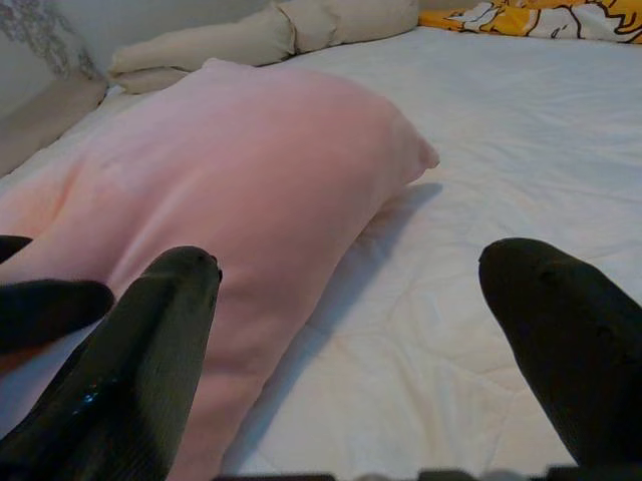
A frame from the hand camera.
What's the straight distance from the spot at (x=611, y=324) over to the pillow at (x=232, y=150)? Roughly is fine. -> Around 0.22 m.
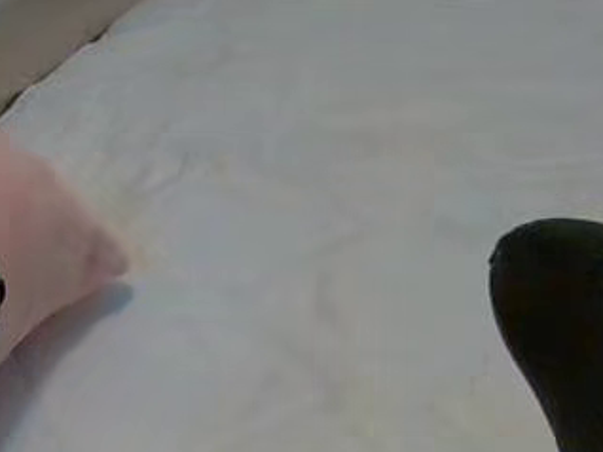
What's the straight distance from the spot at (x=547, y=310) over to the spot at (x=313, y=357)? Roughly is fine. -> Around 0.28 m.
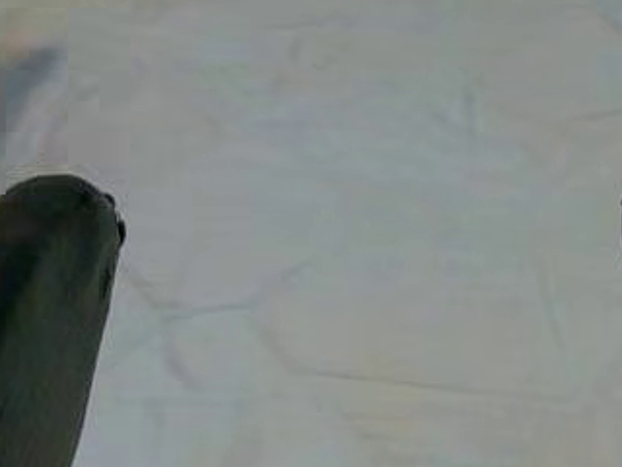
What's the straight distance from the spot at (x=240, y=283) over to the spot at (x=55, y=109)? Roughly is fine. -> Around 0.22 m.
